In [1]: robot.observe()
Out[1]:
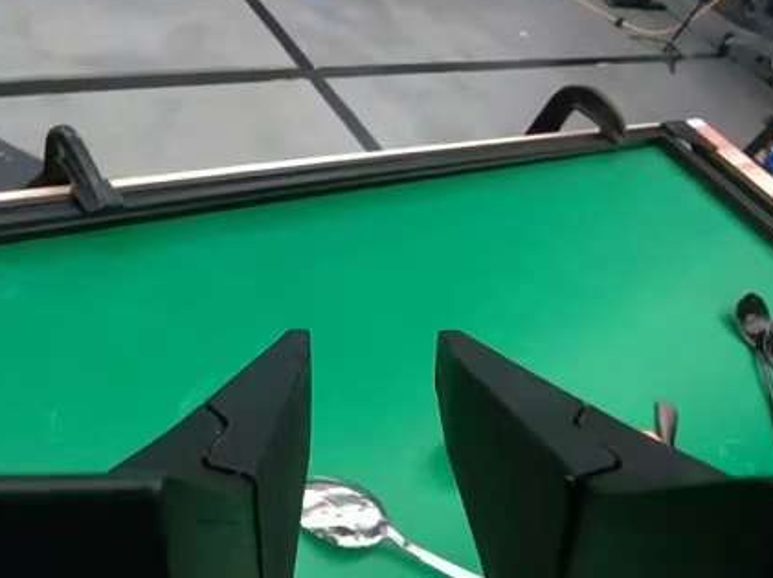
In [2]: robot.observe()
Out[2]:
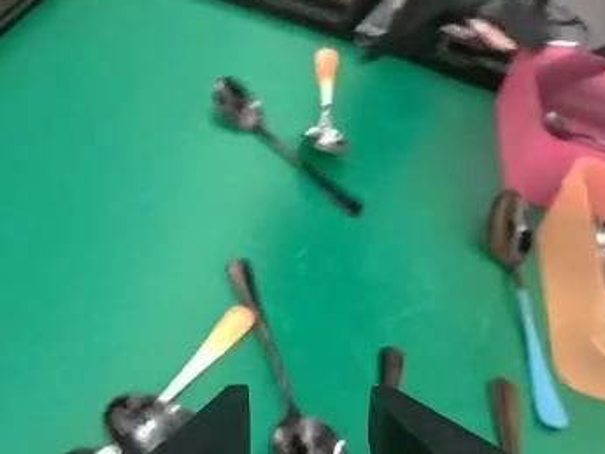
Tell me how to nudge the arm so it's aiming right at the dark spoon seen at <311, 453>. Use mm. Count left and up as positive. -17, -115
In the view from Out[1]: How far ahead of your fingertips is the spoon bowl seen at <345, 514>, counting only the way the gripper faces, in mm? 144
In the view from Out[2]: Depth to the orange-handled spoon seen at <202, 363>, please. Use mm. 332
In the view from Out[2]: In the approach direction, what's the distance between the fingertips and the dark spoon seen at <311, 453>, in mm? 157
